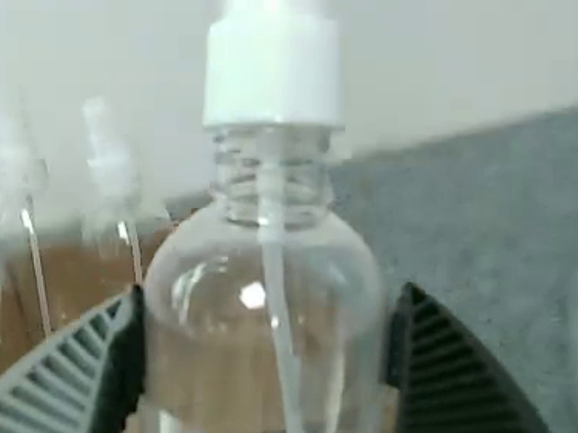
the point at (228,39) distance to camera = 4.4 inches.
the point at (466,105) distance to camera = 25.2 inches.
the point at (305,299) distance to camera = 4.6 inches.
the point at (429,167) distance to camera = 20.9 inches.
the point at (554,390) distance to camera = 14.0 inches.
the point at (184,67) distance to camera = 20.2 inches.
